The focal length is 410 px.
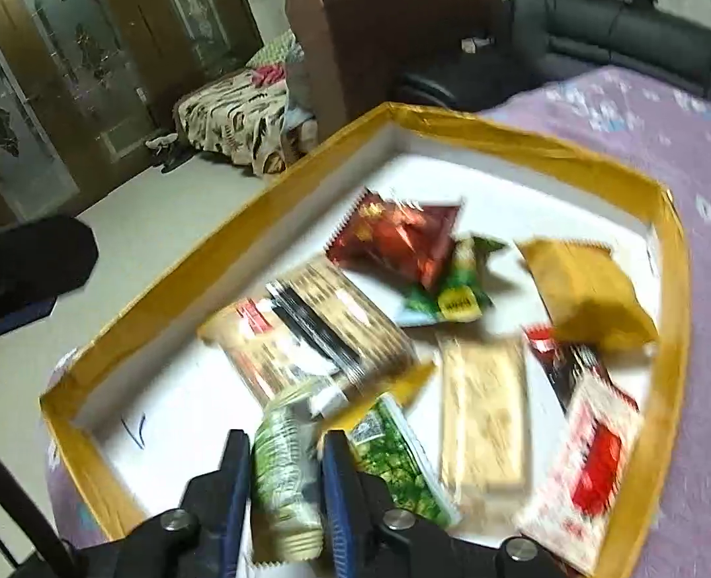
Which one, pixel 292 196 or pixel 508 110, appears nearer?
pixel 292 196

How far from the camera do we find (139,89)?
7.489 feet

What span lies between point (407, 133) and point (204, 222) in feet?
5.36

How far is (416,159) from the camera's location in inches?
12.13

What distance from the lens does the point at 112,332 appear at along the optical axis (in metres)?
0.17

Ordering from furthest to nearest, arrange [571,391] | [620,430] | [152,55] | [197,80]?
[197,80], [152,55], [571,391], [620,430]

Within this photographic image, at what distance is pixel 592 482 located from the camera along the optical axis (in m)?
0.12

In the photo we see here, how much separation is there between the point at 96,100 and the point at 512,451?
294.4 centimetres

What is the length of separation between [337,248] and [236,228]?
0.187 ft

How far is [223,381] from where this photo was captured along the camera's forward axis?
0.19 m

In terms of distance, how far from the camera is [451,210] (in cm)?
19.6

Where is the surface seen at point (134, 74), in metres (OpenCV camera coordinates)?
(-1.409, -1.526, 2.209)

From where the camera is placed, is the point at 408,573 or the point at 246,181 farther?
the point at 246,181

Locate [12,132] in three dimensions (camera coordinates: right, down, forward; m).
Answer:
(-2.073, -1.100, 1.760)

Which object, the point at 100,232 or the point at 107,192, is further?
the point at 107,192

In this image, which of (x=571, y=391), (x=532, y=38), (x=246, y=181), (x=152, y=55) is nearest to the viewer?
(x=571, y=391)

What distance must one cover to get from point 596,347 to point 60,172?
2950mm

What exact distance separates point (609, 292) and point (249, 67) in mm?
2646

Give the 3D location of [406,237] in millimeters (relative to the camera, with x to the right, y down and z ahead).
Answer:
(25, -25, 195)

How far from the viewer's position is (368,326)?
0.587 feet

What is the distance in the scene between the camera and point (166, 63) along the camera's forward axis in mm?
2333

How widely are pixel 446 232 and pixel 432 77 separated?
3.897 feet

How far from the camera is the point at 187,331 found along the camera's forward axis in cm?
20.6
